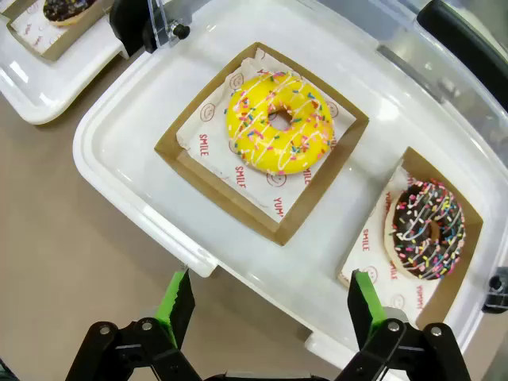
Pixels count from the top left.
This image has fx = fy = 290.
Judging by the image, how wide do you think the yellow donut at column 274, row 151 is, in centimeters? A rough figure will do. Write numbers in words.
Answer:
nine centimetres
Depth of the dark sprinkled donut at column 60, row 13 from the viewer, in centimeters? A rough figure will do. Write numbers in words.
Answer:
twenty-four centimetres
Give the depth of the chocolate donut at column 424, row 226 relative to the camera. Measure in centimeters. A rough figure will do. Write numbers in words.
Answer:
twenty-two centimetres
